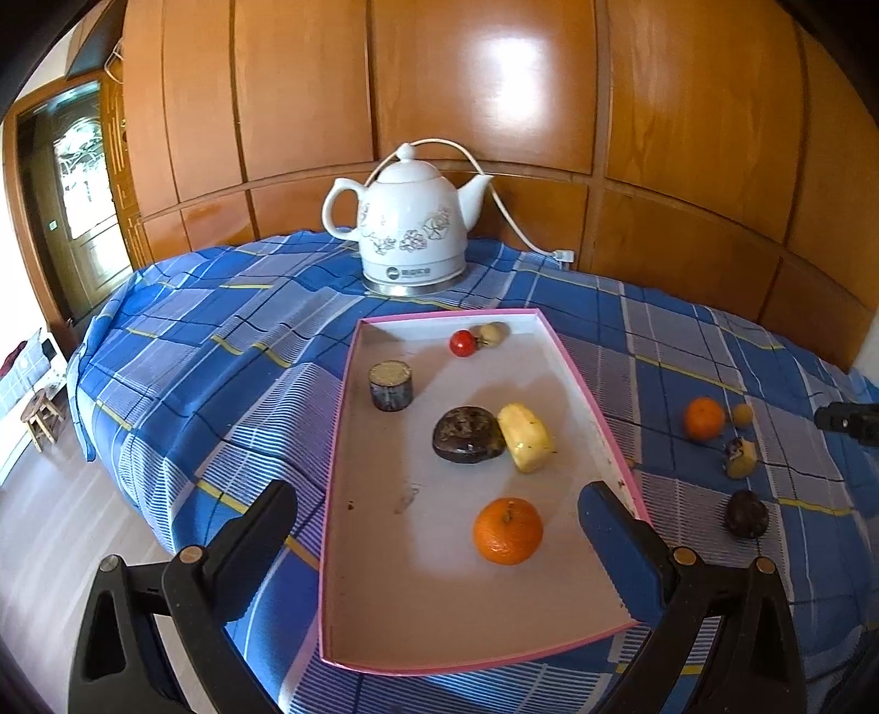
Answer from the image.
Query: In standard image coordinates, where y grows downward, which of the white teapot kettle or the yellow fruit at (529, 442) has the larger y value?
Result: The yellow fruit
Query: If objects in the photo were listed from top to bottom, which of the white teapot kettle or the dark round fruit at (468, 435) would come later?
Result: The dark round fruit
